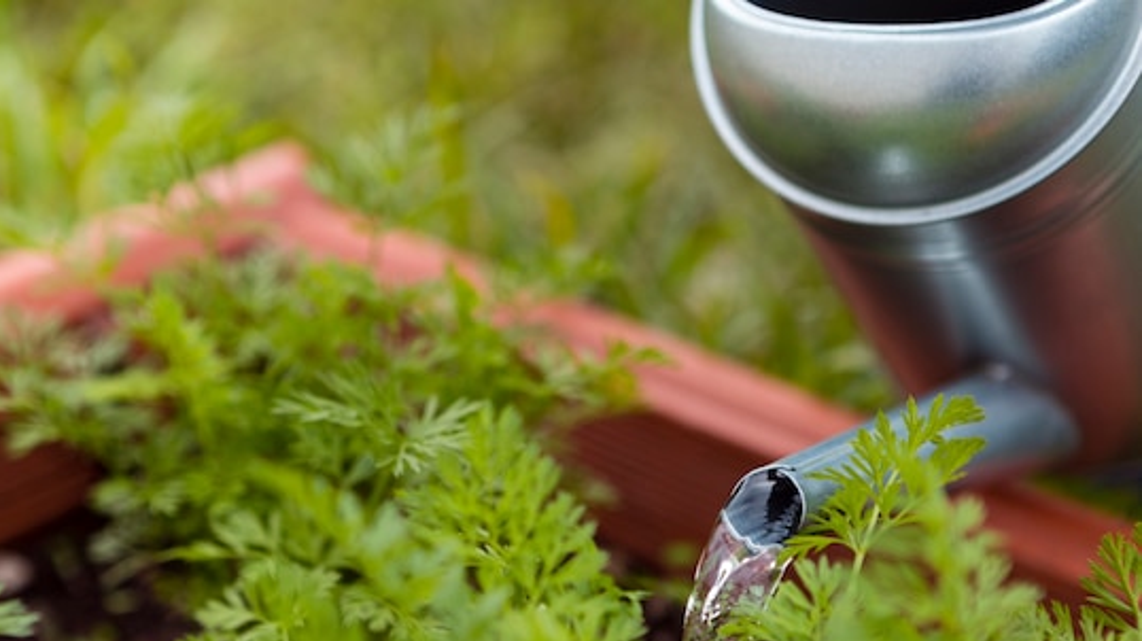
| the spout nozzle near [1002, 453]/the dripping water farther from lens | the spout nozzle |
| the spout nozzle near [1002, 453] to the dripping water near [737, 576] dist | 14 cm |
